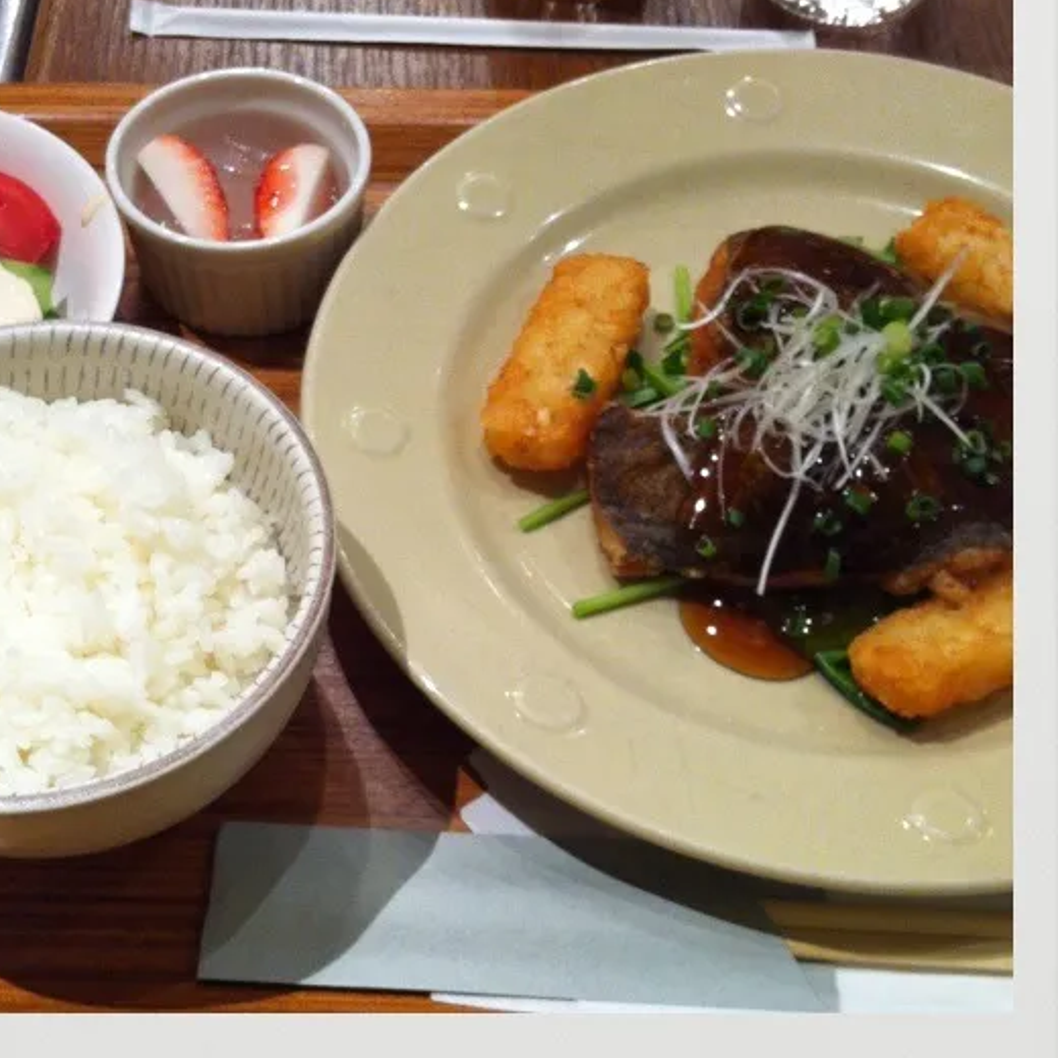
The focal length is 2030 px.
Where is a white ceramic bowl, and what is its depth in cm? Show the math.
Pixel: (188, 407)
Endpoints: (86, 851), (98, 326)
Size in the image = √((98 − 86)² + (851 − 326)²) = 525 px
Real size ≈ 11.8 cm
Distance from the camera = focal length × real size ÷ size in the image = 2030 × 11.8 ÷ 525 = 45.6 cm
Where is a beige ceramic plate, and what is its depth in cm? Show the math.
Pixel: (523, 589)
Endpoints: (584, 82), (700, 857)
Size in the image = √((700 − 584)² + (857 − 82)²) = 784 px
Real size ≈ 20.1 cm
Distance from the camera = focal length × real size ÷ size in the image = 2030 × 20.1 ÷ 784 = 52.0 cm
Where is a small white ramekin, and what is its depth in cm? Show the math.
Pixel: (243, 263)
Endpoints: (234, 334), (249, 68)
Size in the image = √((249 − 234)² + (334 − 68)²) = 266 px
Real size ≈ 7.3 cm
Distance from the camera = focal length × real size ÷ size in the image = 2030 × 7.3 ÷ 266 = 55.7 cm
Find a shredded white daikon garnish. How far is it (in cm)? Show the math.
Pixel: (806, 385)
Endpoints: (664, 426), (949, 324)
Size in the image = √((949 − 664)² + (426 − 324)²) = 303 px
Real size ≈ 7.8 cm
Distance from the camera = focal length × real size ÷ size in the image = 2030 × 7.8 ÷ 303 = 52.3 cm
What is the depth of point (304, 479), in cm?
45.3
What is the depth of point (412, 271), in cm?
55.0
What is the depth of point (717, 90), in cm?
59.3
